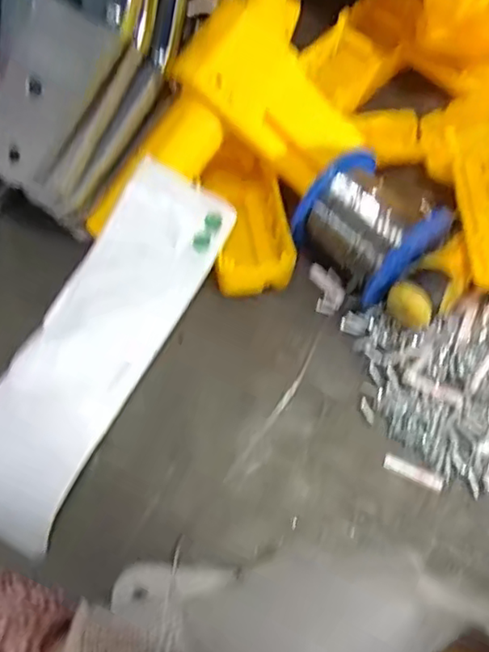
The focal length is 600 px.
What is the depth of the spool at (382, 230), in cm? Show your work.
Opposite edges: (320, 173), (414, 265)
Physical span ~ 7.3 cm
Span in pixels = sqrt((414 - 320)**2 + (265 - 173)**2) = 132 px
Depth = focal length * physical span / span in pixels = 600 * 7.3 / 132 = 33.2 cm
